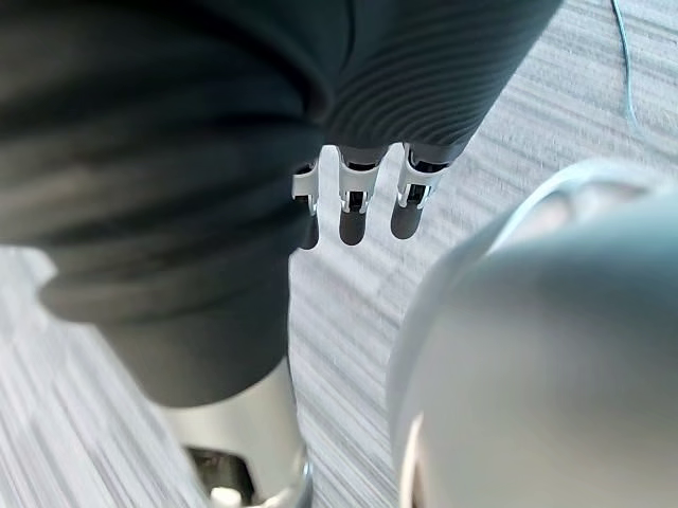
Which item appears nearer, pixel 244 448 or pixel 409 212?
pixel 244 448

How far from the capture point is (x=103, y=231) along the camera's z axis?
0.049 meters

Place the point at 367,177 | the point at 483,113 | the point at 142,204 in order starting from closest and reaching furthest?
the point at 142,204 → the point at 483,113 → the point at 367,177

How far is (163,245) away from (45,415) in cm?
114.4

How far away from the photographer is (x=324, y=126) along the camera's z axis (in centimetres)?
8.1

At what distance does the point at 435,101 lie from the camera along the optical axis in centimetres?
8.3

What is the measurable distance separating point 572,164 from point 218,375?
620mm

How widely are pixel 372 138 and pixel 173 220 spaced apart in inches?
2.67

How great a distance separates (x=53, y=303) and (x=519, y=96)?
0.684 metres

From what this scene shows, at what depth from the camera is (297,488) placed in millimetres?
80

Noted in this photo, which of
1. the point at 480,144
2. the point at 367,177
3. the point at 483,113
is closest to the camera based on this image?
the point at 483,113

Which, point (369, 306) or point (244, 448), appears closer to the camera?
point (244, 448)

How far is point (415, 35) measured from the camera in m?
0.062

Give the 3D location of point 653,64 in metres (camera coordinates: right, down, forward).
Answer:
(0.505, -0.320, 0.490)

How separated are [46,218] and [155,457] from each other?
33.09 inches

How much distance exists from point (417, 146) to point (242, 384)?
105mm

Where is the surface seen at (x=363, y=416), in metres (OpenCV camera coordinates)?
(0.054, 0.252, 0.541)

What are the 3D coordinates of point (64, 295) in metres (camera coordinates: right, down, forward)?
(-0.044, 0.005, 0.052)

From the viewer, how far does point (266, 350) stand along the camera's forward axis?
0.213ft

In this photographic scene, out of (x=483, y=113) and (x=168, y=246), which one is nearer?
(x=168, y=246)

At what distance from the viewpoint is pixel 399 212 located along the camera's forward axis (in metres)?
0.174

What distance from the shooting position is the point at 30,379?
88.0 centimetres

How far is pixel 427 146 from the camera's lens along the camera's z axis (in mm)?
119
